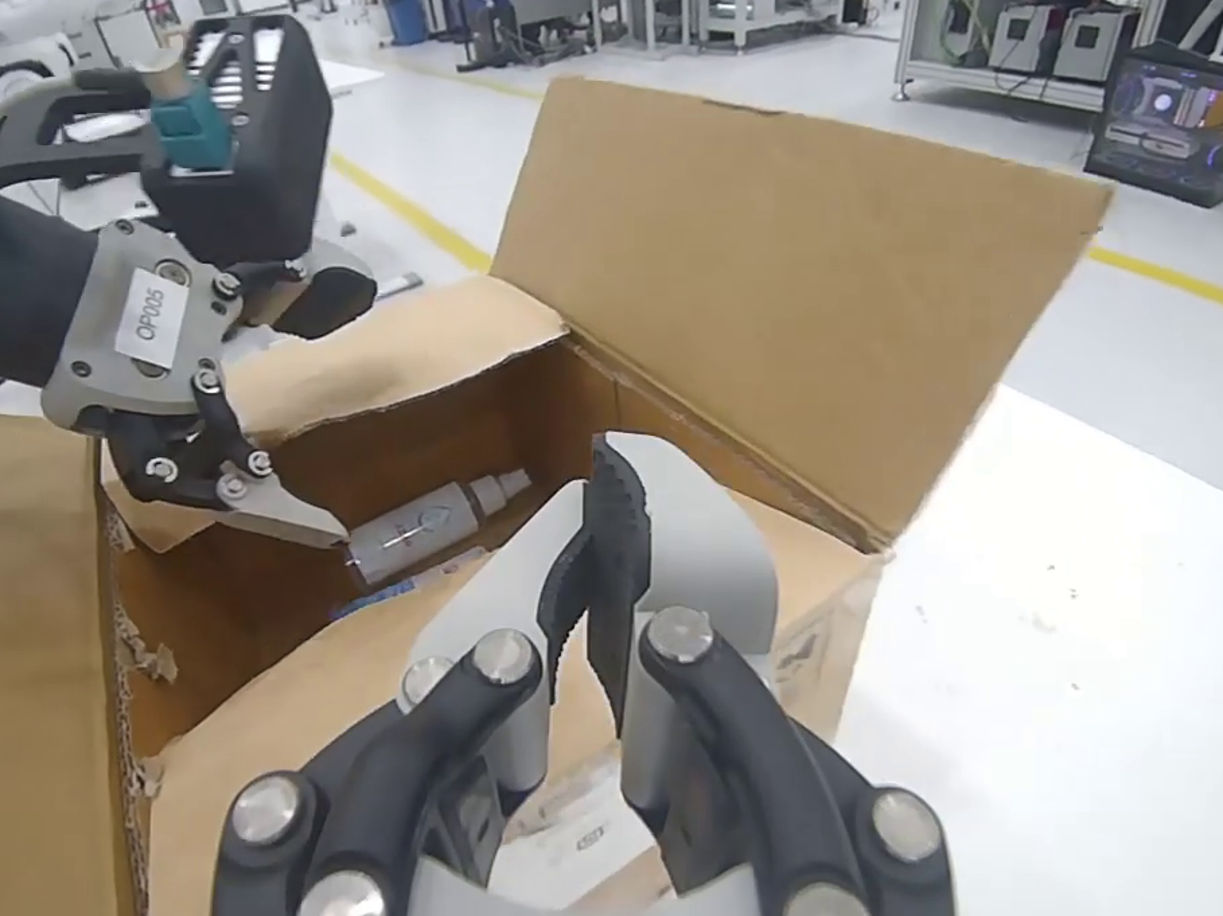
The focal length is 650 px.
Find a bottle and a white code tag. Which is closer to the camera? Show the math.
Bottle: at (424, 527), depth ≈ 42.4 cm
White code tag: at (148, 331), depth ≈ 21.5 cm
Compare the depths: 21.5 < 42.4
Answer: white code tag
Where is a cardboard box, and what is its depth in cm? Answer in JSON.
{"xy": [855, 257], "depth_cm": 22.6}
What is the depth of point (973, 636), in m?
0.358
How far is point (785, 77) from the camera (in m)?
3.585
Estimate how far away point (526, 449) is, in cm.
47.1
